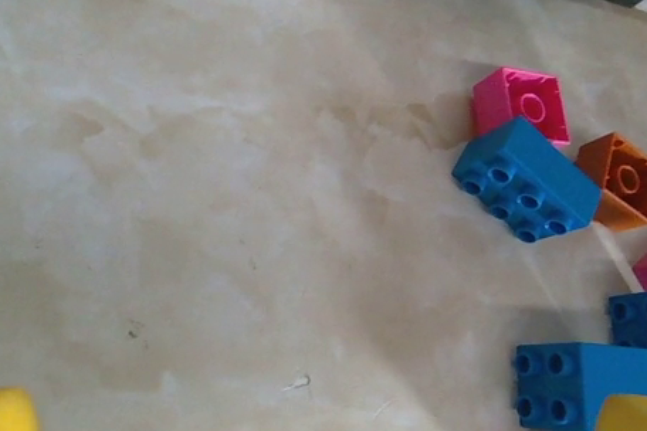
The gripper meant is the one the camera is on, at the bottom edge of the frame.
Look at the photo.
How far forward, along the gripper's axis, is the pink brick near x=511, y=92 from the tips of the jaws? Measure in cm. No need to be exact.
~17 cm
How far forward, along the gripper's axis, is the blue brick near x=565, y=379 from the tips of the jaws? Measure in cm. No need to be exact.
~9 cm
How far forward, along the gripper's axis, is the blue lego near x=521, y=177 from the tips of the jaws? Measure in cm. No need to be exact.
~13 cm
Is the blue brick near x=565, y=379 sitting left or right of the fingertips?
right
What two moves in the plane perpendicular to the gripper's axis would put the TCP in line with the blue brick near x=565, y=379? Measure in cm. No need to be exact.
right 9 cm, then down 7 cm
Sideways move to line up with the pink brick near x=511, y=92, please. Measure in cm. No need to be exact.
right 8 cm
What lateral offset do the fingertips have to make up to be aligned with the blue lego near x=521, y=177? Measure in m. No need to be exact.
right 0.08 m
